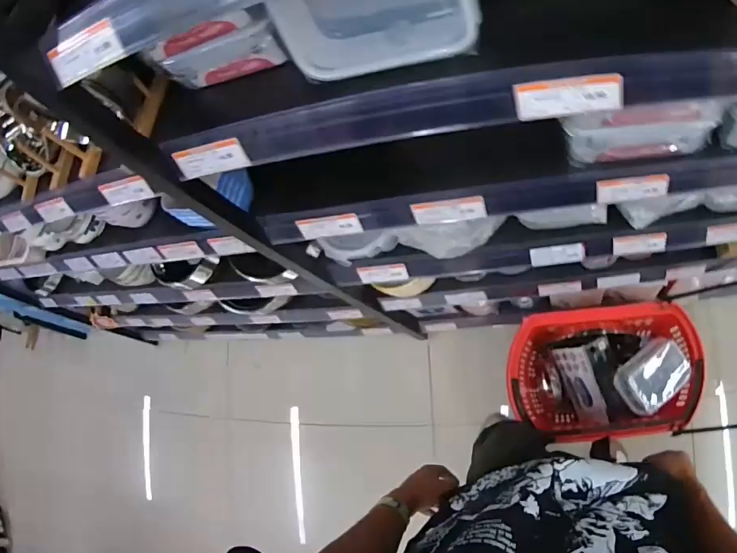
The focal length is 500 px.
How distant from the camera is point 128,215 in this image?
2.809ft

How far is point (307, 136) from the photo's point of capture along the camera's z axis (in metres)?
0.496

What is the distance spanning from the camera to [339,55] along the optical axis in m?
0.450

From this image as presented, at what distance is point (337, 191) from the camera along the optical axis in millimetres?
782

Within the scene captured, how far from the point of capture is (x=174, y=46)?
1.491 ft

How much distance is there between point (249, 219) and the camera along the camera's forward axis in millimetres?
723

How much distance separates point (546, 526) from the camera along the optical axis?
0.350m

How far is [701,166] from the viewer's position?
0.534 m
